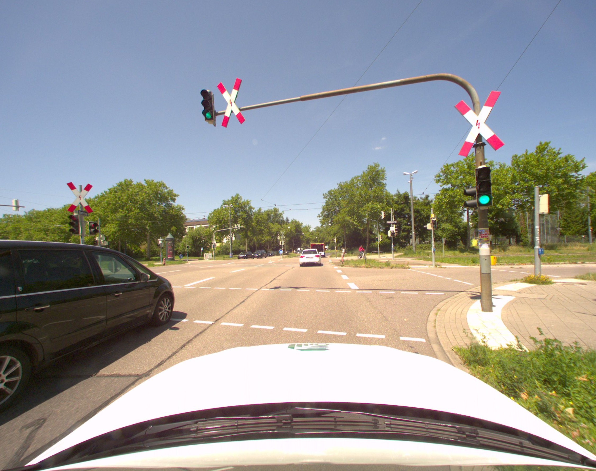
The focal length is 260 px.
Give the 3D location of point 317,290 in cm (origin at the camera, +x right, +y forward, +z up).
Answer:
(69, 885, -189)

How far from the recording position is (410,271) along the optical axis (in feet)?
44.5

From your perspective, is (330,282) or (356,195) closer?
(330,282)

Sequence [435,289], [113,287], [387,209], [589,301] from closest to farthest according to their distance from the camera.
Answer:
[113,287] < [589,301] < [435,289] < [387,209]

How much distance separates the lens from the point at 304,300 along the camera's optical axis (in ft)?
23.9

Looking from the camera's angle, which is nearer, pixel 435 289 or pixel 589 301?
pixel 589 301

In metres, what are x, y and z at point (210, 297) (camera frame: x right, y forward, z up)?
(-2.83, 8.35, -1.99)

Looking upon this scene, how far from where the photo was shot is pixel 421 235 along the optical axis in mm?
45588

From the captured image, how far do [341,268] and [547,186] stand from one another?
31887mm

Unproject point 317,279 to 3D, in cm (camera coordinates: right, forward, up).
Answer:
(90, 1155, -200)

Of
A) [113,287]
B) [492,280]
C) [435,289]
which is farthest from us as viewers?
[492,280]

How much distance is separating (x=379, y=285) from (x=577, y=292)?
5255 millimetres

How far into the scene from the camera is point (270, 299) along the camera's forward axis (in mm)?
7493

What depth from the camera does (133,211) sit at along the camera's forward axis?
154 feet

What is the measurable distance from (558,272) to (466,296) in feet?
26.0

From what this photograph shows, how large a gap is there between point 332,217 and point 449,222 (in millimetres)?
20087

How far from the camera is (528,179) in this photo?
3537cm

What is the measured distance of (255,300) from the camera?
7.43 m

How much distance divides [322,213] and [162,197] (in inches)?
1235

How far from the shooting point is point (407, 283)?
30.7 ft

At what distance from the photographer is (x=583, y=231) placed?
3984 centimetres

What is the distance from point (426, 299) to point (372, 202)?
36845mm

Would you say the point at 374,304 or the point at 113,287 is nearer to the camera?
the point at 113,287
